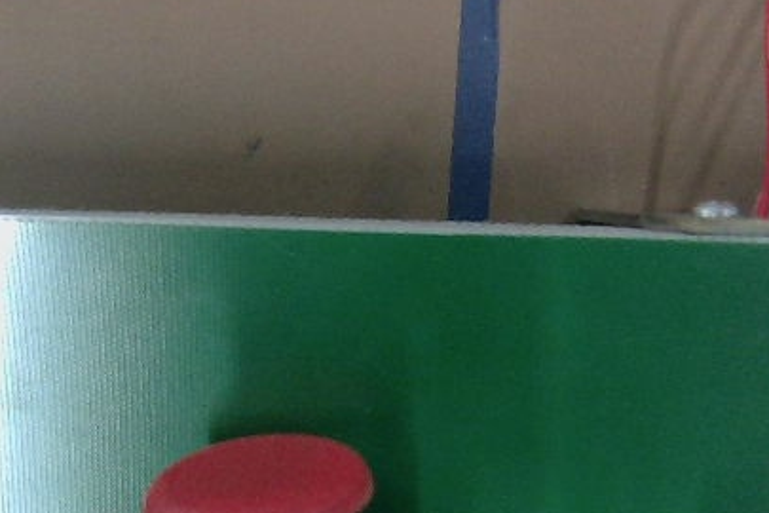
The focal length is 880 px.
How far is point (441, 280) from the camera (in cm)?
15.9
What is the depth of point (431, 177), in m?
0.224
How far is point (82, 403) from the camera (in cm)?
16.9
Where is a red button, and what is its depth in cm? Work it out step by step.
Location: (266, 498)
Opposite edges: (144, 512), (371, 489)
Size in the image = sqrt((371 - 144)**2 + (512 - 489)**2) = 228 px
Physical size ~ 3.8 cm
Distance from the camera = focal length * physical size / size in the image = 880 * 3.8 / 228 = 14.7 cm
